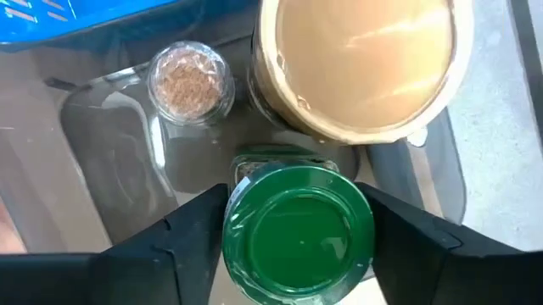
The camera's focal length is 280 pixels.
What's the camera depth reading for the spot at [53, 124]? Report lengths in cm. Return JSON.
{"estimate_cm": 17.1}
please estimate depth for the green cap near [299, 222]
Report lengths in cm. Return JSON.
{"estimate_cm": 7.6}
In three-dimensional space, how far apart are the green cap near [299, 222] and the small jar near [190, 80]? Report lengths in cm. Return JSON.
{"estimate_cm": 7.7}
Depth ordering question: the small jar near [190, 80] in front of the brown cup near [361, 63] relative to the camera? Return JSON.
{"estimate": false}
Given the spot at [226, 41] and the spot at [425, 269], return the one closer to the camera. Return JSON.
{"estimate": "spot at [425, 269]"}
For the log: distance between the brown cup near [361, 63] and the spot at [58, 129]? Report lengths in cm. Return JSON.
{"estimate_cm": 18.5}
